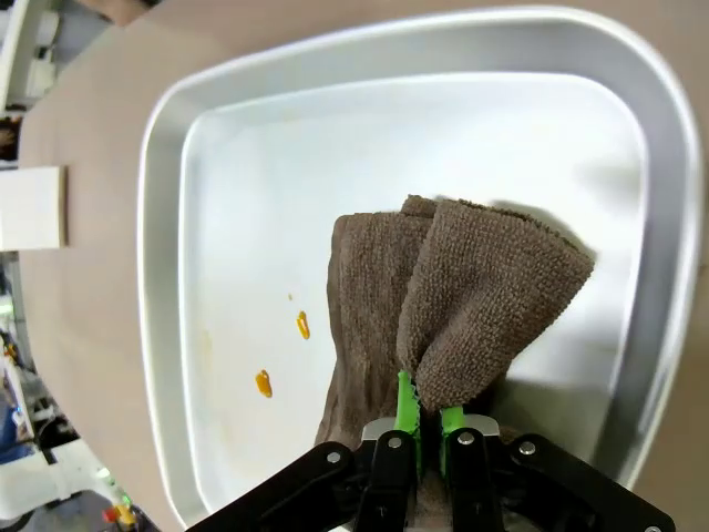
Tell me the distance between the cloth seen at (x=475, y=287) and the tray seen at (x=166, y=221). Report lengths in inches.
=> about 8.4 inches
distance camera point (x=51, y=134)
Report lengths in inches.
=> about 18.3 inches
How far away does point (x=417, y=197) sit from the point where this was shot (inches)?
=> about 5.9 inches
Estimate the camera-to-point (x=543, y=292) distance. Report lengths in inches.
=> about 4.4 inches
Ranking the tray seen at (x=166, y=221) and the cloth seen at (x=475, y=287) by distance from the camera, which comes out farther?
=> the tray
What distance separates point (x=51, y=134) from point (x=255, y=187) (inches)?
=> about 19.6 inches
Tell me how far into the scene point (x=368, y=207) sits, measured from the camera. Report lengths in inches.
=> about 6.9 inches
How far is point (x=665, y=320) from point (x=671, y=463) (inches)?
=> about 2.5 inches
